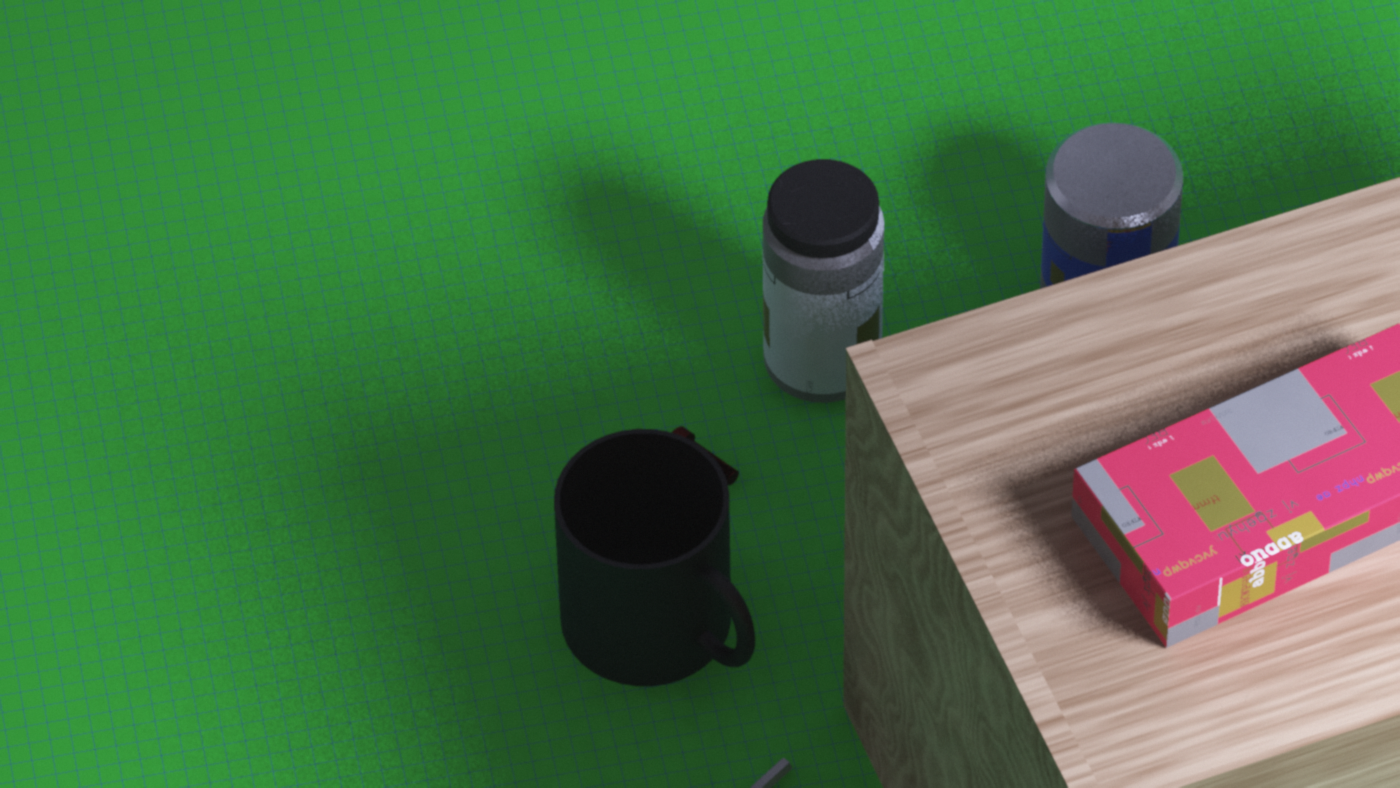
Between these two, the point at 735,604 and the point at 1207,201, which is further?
the point at 1207,201

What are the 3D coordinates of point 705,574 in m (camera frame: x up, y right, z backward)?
(-0.093, 0.003, -3.162)

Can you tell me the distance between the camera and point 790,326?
329.1cm

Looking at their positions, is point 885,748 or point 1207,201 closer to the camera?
point 885,748

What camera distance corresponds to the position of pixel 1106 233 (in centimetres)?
328.2

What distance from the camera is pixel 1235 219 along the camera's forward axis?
341.8 centimetres

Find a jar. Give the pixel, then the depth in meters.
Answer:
(820, 275), 3.248 meters

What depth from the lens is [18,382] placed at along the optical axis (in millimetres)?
3359

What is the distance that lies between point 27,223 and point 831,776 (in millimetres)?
582

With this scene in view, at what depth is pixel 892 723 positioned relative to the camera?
10.250 ft

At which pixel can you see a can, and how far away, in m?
[1108,200], 3.285 m

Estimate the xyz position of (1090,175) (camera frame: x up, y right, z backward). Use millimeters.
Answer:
(117, 210, -3296)

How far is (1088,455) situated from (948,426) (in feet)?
0.226

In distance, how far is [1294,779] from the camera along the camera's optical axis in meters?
2.854

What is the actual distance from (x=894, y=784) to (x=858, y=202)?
0.315m

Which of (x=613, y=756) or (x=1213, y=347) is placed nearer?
(x=1213, y=347)

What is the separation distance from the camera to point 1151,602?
286.2cm

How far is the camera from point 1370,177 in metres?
3.435

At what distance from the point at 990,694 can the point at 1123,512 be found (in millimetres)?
114
